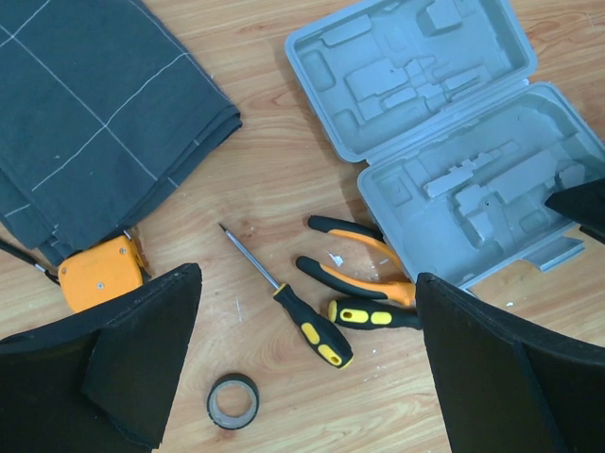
Operator: The point at (x=482, y=334) is how far from the camera? No need to be exact.
Robot: 90 mm
Operator: Which one is deeper in the image, the point at (x=54, y=90) or the point at (x=577, y=394)?
Robot: The point at (x=54, y=90)
Operator: How far into the scene is the point at (x=499, y=399), counting from the camera? No need to be exact.
Robot: 82 mm
Operator: For this image, determine the depth of the point at (x=586, y=139). No need to be exact.
Robot: 310 mm
Operator: What is the distance between the camera and the point at (x=297, y=205)? No need to be exact.
Robot: 320 mm
Operator: How far does the point at (x=170, y=238) lie from the point of view of this shot? No need to be exact.
Robot: 308 mm
Operator: Estimate the distance that separates the point at (x=170, y=238) and the point at (x=297, y=205). No need to be exact.
Robot: 110 mm
